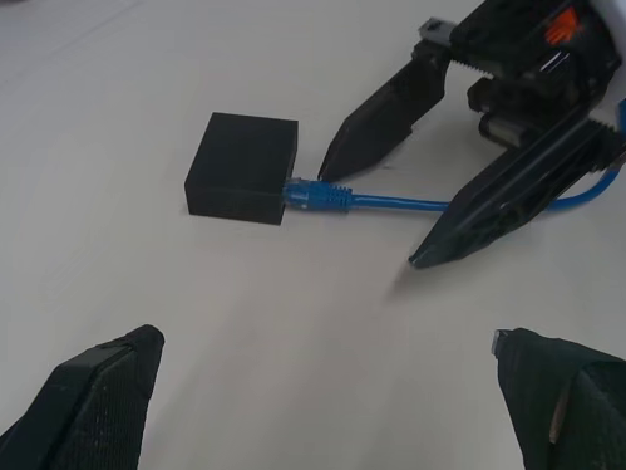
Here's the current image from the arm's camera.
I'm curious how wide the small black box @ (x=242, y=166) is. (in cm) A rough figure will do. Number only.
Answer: 4
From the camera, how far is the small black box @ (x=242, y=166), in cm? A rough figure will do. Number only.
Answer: 22
